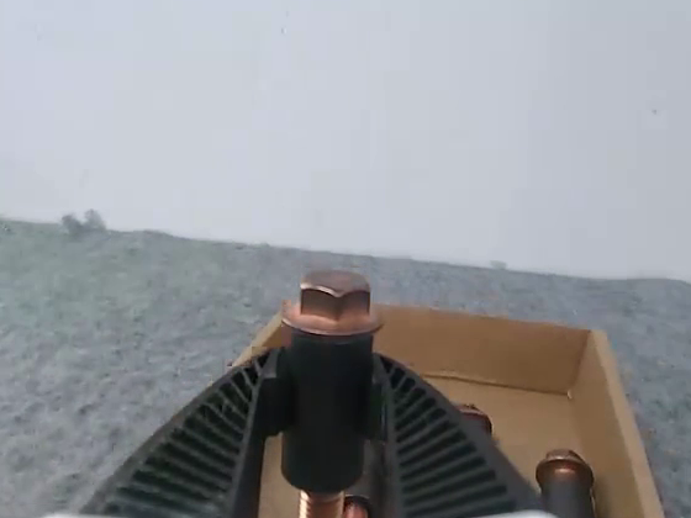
The surface at (237, 447): more than 6.4 cm from the lens or not? Return a boolean.

true

Which one's nearer, the surface at (423, 289) or the black-sleeved copper bolt near (325, 386)?

the black-sleeved copper bolt near (325, 386)

Find the real distance, not the image one, between the black-sleeved copper bolt near (325, 386) and the sleeved bolt near (323, 415). Report lengths in cm.

0.6 cm

